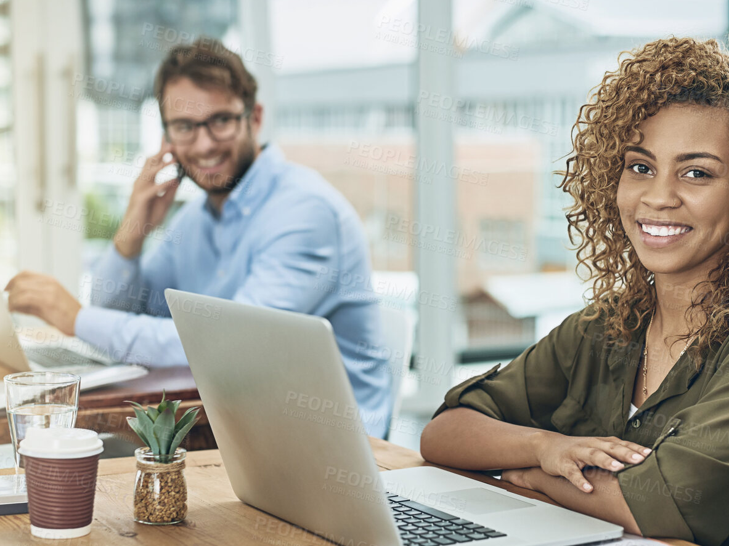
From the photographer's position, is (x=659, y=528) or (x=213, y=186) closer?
(x=659, y=528)

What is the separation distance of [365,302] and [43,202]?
165cm

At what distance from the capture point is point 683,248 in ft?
4.66

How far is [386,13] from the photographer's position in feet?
13.6

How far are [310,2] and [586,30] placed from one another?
1.18 metres

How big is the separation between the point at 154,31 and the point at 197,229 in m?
1.28

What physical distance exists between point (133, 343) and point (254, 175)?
597 millimetres

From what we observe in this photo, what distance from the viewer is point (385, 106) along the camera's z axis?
166 inches

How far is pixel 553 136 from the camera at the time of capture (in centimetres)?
441

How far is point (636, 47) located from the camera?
1607mm

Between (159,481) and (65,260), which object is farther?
(65,260)

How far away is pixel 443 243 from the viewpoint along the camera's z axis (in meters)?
4.16

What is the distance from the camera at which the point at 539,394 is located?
1.55 metres

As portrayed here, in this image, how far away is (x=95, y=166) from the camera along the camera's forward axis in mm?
3707

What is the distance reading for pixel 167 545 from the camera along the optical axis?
1.08 m

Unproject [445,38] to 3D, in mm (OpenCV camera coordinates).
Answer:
(308, -893, 4060)

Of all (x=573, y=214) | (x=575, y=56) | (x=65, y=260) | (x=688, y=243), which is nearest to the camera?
(x=688, y=243)

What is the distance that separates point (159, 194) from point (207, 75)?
38 cm

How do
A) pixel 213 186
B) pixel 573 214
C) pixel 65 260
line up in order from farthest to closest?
pixel 65 260
pixel 213 186
pixel 573 214

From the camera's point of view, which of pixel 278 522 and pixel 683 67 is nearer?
pixel 278 522

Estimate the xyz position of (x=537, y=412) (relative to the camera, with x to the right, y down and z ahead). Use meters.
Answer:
(0.25, 0.21, 1.56)

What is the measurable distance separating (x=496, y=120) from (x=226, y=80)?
1.94 m

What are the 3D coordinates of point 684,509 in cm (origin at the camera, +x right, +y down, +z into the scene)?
(34, 25, 112)
